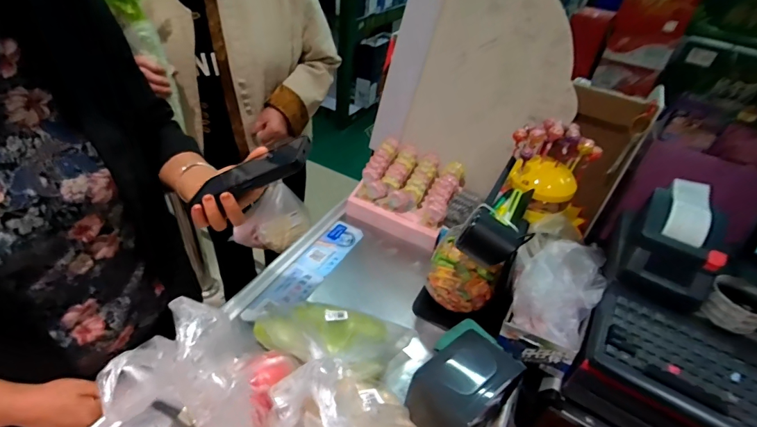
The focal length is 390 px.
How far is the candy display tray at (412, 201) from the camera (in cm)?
95.6
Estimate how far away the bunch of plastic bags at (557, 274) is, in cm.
73.2
